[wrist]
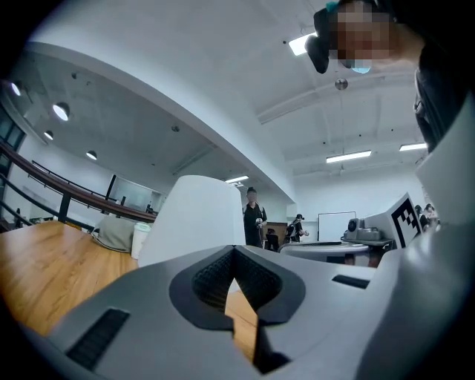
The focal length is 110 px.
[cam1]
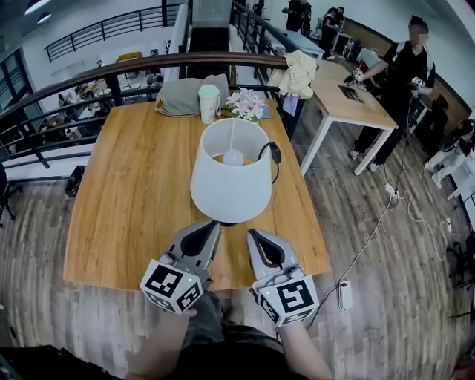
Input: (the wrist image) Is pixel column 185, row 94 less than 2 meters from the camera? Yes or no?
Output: Yes
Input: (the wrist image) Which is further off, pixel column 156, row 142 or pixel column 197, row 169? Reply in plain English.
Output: Pixel column 197, row 169 is the more distant one.
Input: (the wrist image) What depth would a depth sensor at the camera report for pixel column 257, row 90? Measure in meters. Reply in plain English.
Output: Depth: 1.62 meters.
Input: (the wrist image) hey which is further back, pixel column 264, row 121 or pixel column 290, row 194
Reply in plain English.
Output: Pixel column 290, row 194, I'd say.
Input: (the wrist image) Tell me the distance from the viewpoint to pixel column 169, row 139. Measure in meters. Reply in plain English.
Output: That's 2.24 meters.
